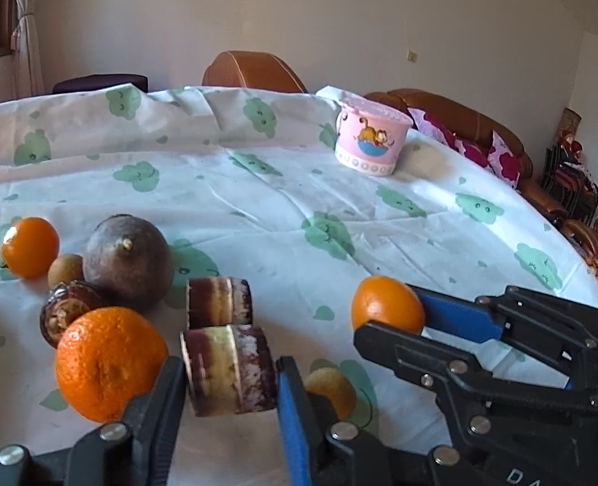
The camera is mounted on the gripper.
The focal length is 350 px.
What's nearer the camera in this picture, the clothed table located at (267, 210) or the pink lidded cup located at (371, 136)? Closer: the clothed table
Need depth of the brown longan located at (66, 268) from the camera. Depth: 0.146 m.
Tell me how far into the scene the surface at (103, 16) sits, measured from the camera. That's 1.670 m.
How do the purple round fruit located at (128, 262) and the dark brown fruit located at (67, 312) compare, which is closer to the camera? the dark brown fruit
How far away does the surface at (30, 306) sit from the point where this was shot? Depth: 0.141 m.
Work out how far the brown longan located at (66, 268) is from the surface at (101, 330). Close to 0.070 m.
